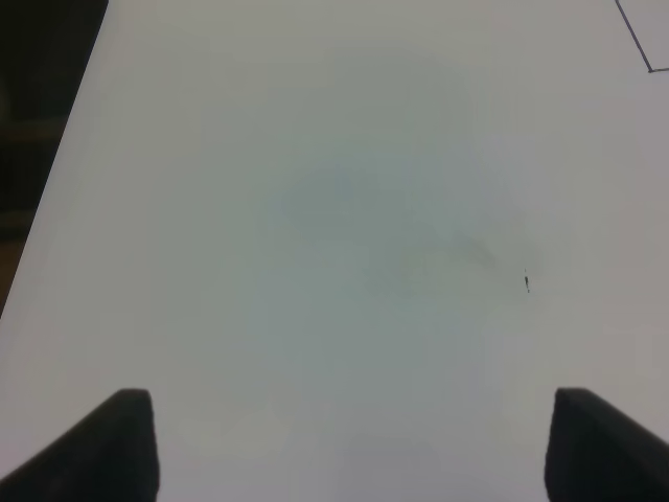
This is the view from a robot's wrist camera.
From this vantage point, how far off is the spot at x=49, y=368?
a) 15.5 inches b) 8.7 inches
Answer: a
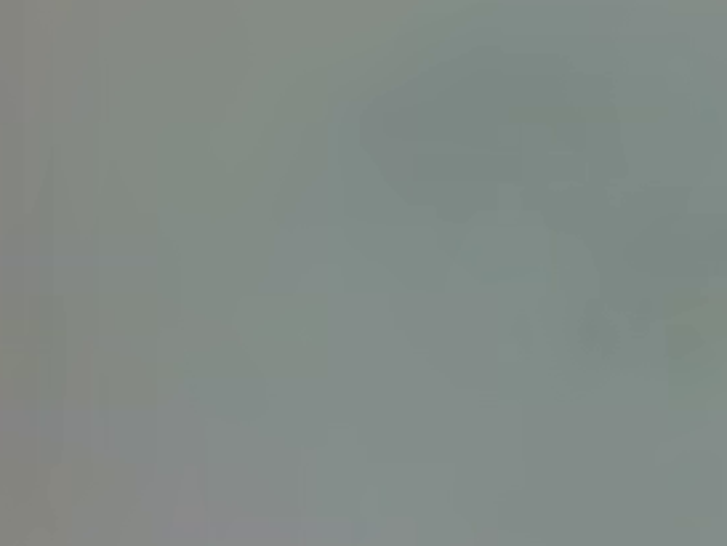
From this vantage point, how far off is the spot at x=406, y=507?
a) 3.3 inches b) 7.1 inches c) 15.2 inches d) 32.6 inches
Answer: c
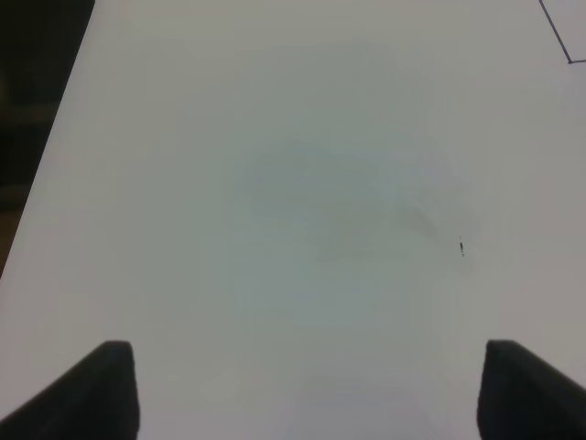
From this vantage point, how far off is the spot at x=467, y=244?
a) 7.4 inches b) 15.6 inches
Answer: b
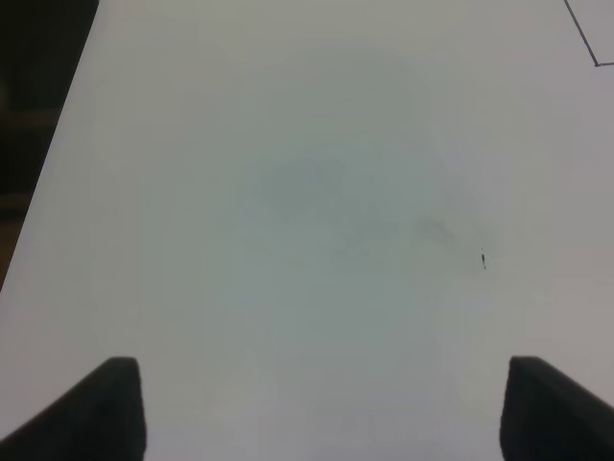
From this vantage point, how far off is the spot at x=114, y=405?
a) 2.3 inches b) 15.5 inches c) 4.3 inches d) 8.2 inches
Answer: c
